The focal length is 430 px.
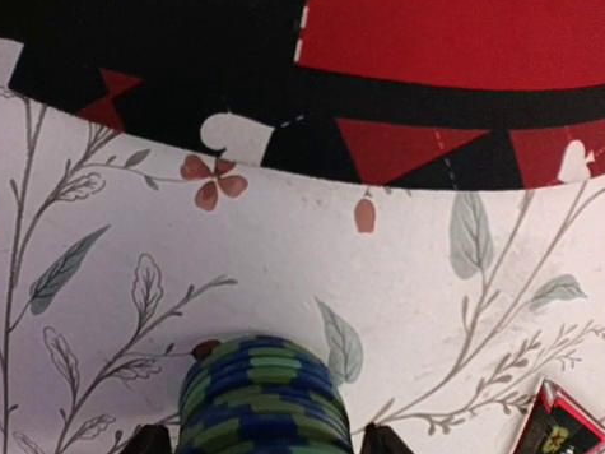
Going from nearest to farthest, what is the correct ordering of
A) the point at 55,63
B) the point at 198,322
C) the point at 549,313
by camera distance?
1. the point at 55,63
2. the point at 198,322
3. the point at 549,313

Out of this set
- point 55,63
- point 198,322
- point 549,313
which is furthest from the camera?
point 549,313

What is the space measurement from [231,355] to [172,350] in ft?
0.051

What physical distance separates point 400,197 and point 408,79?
0.091 feet

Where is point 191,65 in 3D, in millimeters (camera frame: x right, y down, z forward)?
(-23, -34, 84)

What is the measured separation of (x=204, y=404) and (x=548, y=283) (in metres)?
0.104

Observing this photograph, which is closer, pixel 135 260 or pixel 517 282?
pixel 135 260

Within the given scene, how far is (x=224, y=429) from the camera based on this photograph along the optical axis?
7.4 cm

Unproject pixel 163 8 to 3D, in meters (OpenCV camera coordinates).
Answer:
(-0.028, -0.046, 0.080)

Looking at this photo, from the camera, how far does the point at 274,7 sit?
0.278ft

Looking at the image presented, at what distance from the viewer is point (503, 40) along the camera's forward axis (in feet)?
0.318

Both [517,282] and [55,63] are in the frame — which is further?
[517,282]

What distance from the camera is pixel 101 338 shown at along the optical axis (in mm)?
94

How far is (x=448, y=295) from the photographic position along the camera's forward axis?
0.364 feet

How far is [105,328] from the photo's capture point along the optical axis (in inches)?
3.70

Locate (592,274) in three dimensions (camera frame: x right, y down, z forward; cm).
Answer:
(9.7, 1.6, 12.3)

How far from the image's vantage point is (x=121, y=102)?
0.271 ft

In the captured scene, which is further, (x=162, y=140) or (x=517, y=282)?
(x=517, y=282)

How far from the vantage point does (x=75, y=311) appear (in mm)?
92

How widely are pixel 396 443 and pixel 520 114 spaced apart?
0.280 feet

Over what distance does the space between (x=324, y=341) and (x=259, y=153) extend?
0.049m

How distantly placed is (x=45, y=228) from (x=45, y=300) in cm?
1.8

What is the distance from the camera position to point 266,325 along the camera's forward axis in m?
0.102
